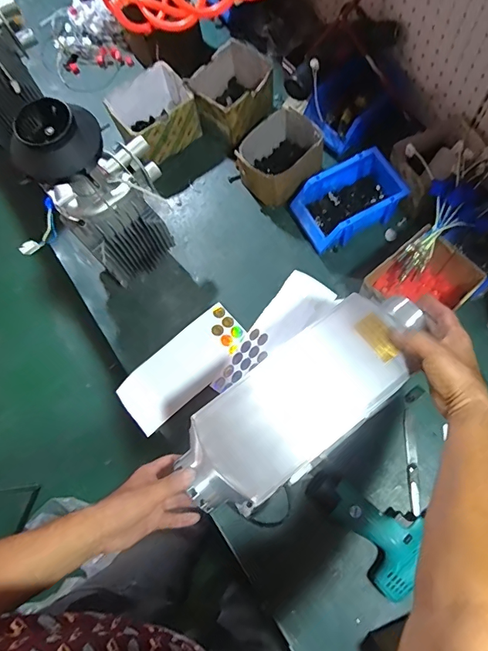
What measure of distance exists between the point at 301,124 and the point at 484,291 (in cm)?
46.6

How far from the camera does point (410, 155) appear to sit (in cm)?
73.5

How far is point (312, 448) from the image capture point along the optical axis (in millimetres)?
515

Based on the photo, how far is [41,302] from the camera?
1.677 metres

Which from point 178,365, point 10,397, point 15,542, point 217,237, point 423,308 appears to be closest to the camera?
point 15,542

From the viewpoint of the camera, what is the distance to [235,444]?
522 mm

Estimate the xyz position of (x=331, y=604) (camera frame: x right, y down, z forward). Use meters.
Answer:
(0.136, 0.431, 0.631)

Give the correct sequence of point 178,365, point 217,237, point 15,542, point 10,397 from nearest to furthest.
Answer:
point 15,542, point 178,365, point 217,237, point 10,397

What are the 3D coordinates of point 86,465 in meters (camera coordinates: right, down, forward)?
(-0.573, 0.520, 1.598)

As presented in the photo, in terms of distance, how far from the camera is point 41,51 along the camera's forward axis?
3.441 feet

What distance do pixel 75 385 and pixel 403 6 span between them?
144.5cm

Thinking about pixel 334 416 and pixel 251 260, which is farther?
pixel 251 260

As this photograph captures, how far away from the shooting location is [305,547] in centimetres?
65.3

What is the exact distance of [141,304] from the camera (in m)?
0.831

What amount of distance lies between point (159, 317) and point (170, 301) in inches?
1.44

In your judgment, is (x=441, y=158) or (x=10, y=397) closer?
(x=441, y=158)

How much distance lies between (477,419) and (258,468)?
252mm

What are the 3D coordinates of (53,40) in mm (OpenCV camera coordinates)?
(-440, -662, 1079)

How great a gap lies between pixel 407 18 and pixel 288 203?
38.0 cm

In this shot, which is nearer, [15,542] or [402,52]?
[15,542]

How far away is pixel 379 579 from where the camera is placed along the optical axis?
0.594 m

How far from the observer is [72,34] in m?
1.057

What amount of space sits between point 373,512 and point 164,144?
30.50 inches
